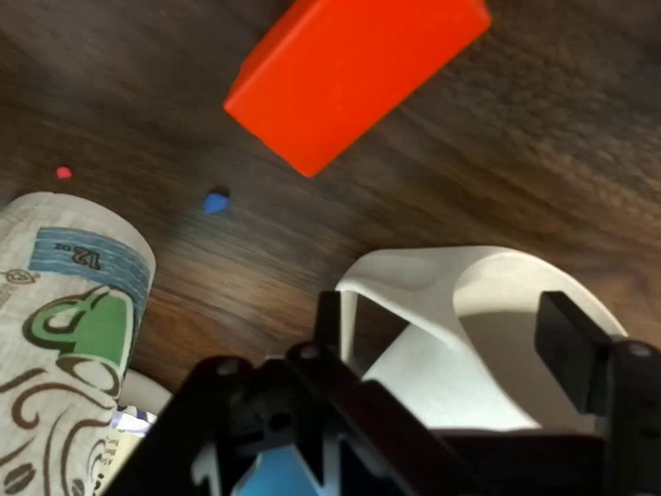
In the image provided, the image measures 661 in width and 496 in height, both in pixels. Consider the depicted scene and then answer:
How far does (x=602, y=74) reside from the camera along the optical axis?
13.9 centimetres

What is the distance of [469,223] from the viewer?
180 millimetres

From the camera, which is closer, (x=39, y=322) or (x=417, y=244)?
(x=39, y=322)

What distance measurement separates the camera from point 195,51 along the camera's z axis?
144 mm

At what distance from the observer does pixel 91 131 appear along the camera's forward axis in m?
0.165

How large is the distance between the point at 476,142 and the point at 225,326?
5.63 inches

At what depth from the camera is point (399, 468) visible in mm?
76

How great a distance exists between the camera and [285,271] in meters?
0.207

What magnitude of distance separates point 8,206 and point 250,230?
0.282 feet

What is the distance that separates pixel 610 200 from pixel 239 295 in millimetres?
149

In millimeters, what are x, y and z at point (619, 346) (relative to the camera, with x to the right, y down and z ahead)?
(72, 25, 123)

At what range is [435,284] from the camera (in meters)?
0.171

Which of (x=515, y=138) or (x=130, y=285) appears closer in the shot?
(x=515, y=138)

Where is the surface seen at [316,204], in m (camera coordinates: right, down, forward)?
(-0.005, -0.016, 0.180)

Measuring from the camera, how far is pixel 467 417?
158mm

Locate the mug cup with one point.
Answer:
(505,344)

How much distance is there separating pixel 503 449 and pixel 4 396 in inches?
4.73

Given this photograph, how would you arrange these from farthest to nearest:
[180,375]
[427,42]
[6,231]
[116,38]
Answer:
1. [180,375]
2. [6,231]
3. [116,38]
4. [427,42]
